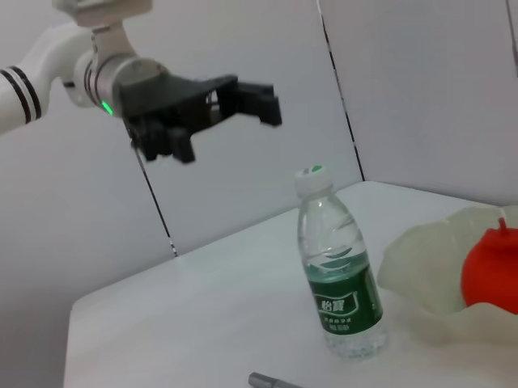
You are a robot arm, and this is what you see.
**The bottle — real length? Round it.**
roughly 0.18 meters

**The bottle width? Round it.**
roughly 0.06 meters

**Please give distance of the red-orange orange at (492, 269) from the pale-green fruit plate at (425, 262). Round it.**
roughly 0.09 meters

